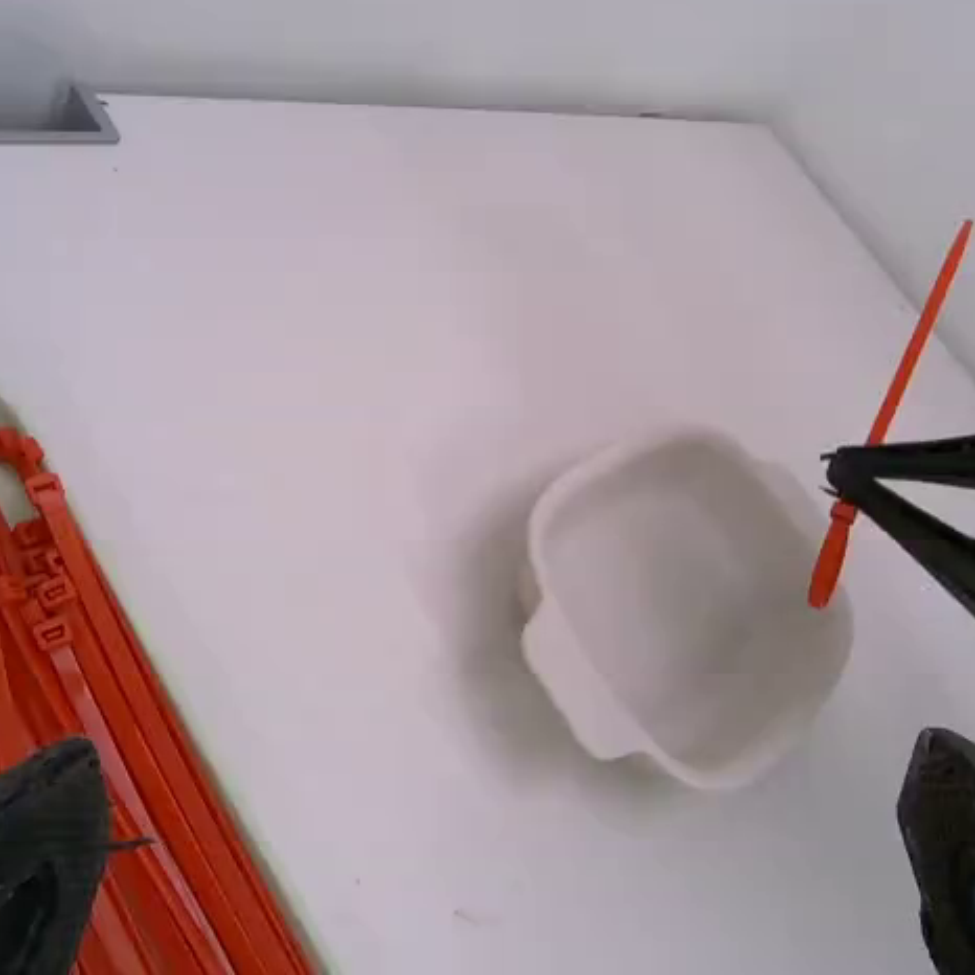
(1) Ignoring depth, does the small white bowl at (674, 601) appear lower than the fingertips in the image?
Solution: no
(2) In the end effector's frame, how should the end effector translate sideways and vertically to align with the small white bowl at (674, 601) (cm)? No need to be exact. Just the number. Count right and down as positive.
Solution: (+8, +16)
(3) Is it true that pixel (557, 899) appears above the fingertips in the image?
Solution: no
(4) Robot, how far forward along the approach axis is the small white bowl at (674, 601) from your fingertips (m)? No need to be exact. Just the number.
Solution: 0.27
